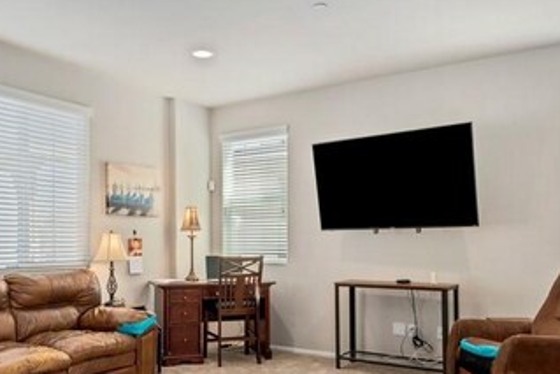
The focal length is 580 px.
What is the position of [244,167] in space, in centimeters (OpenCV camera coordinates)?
(-40, -20, 641)

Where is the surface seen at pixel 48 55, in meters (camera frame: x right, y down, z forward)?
(-1.94, -1.09, 4.91)

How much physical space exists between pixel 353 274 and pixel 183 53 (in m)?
2.56

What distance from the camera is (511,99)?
4960mm

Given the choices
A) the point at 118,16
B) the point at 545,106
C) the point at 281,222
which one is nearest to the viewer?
the point at 118,16

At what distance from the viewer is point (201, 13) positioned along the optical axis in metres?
4.02

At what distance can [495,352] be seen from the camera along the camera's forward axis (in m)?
3.58

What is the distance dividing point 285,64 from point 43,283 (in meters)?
2.73

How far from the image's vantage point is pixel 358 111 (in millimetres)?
5719

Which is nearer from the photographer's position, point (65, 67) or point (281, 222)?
point (65, 67)

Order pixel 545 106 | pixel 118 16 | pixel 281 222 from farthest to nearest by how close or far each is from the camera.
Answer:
pixel 281 222 → pixel 545 106 → pixel 118 16

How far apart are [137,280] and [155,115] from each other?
1705mm

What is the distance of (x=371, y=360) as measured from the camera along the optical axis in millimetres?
5325

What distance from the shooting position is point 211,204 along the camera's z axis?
6574mm

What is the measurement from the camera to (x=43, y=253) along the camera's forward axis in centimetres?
480

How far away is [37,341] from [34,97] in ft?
6.62

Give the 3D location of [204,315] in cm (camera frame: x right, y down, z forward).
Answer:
(-73, 123, 540)

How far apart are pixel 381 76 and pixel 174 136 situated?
2.18 m

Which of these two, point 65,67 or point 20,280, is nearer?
point 20,280

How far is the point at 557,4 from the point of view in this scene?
402cm

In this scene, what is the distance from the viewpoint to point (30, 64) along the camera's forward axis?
4.85m

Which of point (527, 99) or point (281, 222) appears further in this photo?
point (281, 222)

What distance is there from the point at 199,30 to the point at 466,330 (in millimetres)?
2885
